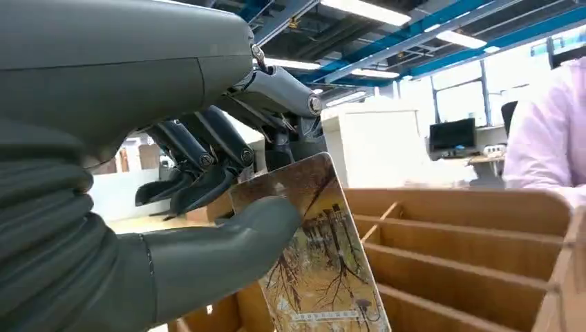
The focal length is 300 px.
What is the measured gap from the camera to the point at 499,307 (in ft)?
0.429

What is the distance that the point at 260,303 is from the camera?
0.233m

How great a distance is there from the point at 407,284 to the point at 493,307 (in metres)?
0.044

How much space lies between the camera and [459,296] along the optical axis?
146 millimetres

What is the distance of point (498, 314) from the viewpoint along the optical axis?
0.431 feet

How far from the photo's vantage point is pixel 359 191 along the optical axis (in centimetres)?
25.9

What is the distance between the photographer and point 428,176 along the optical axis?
46.9cm

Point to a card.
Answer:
(318,269)

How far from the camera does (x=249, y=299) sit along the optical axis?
0.785 feet

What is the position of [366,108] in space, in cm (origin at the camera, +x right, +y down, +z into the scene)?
(11.9, -9.6, 48.3)

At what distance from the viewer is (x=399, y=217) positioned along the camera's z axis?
0.224 m

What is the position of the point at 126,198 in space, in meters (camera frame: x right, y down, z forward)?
(-0.760, 0.142, 1.371)
